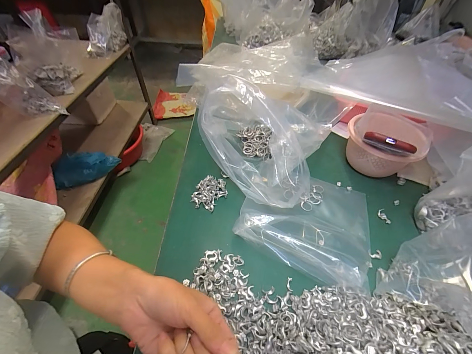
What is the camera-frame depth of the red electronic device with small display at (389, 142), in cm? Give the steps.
Edges: (363, 136), (415, 153)
Physical size across the view ≈ 9.6 cm
Apparent size = √((415 − 363)² + (153 − 136)²) = 55 px
Focal length ≈ 220 px
Distance from the camera = focal length × physical size / apparent size = 220 × 9.6 / 55 = 38.4 cm
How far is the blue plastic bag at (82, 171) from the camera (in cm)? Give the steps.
Edges: (52, 173), (121, 160)
Physical size across the view ≈ 34.0 cm
Apparent size = √((121 − 52)² + (173 − 160)²) = 70 px
Distance from the camera = focal length × physical size / apparent size = 220 × 34.0 / 70 = 106.9 cm
